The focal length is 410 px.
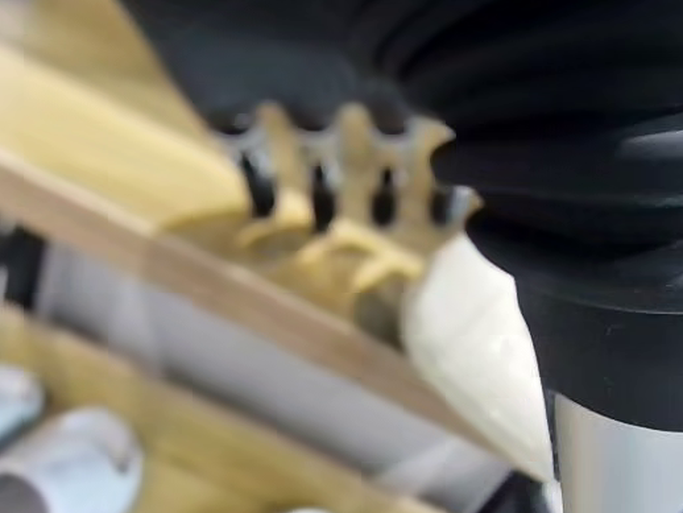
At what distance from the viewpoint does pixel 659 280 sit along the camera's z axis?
2.25 inches

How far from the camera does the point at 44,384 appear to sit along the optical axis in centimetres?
44.5

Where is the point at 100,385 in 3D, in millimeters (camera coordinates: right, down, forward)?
(-260, 141, 457)

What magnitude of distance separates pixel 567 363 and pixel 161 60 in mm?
107

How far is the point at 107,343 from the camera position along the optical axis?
0.481 metres

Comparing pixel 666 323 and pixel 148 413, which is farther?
pixel 148 413

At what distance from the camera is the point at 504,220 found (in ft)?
0.246

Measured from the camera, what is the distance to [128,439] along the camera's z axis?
0.431 m

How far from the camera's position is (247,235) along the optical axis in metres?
0.196

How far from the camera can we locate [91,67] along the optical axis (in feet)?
0.766

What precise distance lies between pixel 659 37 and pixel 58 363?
55.2 cm

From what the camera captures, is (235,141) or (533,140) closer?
(533,140)

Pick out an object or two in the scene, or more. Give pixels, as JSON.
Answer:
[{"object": "slipper", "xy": [474, 339]}]

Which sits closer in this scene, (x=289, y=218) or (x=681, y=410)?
(x=681, y=410)

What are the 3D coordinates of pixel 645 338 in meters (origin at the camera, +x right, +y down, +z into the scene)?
(0.054, 0.014, 0.069)

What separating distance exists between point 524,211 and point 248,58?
2.44 inches

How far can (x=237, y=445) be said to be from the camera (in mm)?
462

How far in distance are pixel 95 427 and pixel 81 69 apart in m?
0.344
